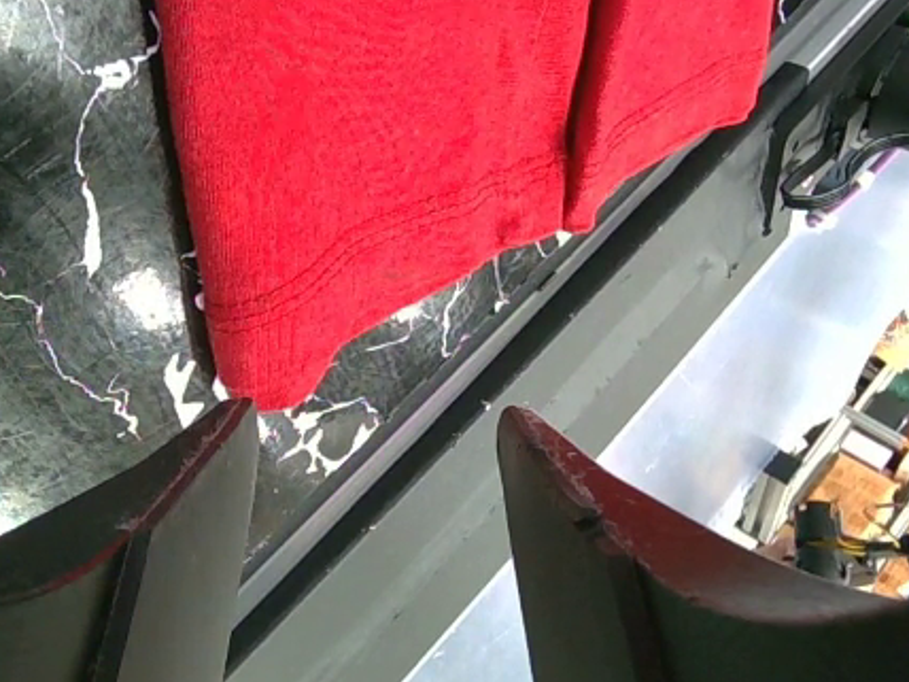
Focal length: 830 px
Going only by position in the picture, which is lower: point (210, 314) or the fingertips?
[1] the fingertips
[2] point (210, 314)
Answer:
1
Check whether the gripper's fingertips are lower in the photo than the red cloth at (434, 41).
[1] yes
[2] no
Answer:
1
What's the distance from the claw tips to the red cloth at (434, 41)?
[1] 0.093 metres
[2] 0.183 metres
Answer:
1
